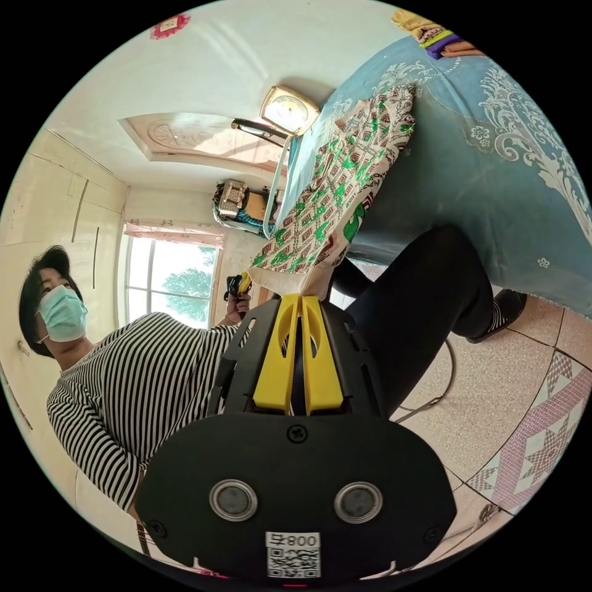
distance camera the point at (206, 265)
297.2 cm
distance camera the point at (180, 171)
169.4 cm
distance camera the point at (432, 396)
50.7 cm
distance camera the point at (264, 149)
138.3 cm
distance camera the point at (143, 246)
247.0 cm
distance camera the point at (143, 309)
279.0 cm
